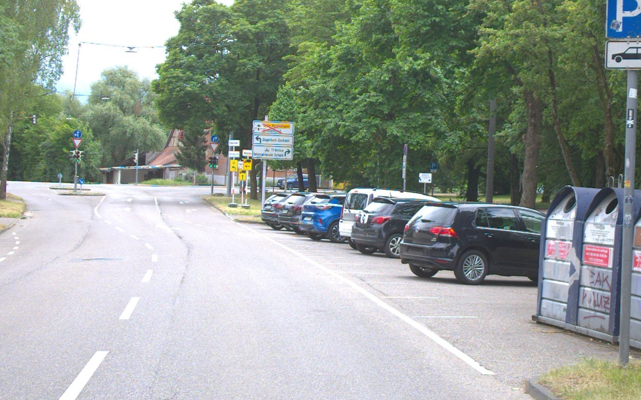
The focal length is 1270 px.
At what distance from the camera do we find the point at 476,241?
2197 centimetres

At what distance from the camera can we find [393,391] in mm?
9795

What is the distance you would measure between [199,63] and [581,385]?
71076 mm

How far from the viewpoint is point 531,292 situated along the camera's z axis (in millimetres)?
21573

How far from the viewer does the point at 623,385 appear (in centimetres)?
893

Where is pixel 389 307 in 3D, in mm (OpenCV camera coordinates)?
(923, 1423, 16833)

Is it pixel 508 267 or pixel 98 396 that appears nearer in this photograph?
pixel 98 396

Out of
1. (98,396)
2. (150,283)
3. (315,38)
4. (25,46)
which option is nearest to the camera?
(98,396)

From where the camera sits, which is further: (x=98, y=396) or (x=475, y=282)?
(x=475, y=282)

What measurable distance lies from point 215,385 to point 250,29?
2728 inches

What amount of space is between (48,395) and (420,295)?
1004 centimetres

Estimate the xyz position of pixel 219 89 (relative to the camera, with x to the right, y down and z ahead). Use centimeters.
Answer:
(-626, -677, 7816)

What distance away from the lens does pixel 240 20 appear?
3146 inches

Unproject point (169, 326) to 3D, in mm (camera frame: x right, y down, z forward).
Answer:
(-1736, 1442, 14532)

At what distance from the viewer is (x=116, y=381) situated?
10289 millimetres

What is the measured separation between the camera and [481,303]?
59.6 ft

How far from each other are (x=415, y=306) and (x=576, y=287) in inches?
125

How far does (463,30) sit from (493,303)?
54.0ft

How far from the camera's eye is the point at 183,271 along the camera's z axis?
24163 mm

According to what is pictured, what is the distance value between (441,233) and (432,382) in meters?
11.8

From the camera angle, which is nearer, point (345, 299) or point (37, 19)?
point (345, 299)

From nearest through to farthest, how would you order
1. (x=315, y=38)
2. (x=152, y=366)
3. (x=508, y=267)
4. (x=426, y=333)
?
(x=152, y=366)
(x=426, y=333)
(x=508, y=267)
(x=315, y=38)

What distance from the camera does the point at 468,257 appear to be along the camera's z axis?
21.9 metres
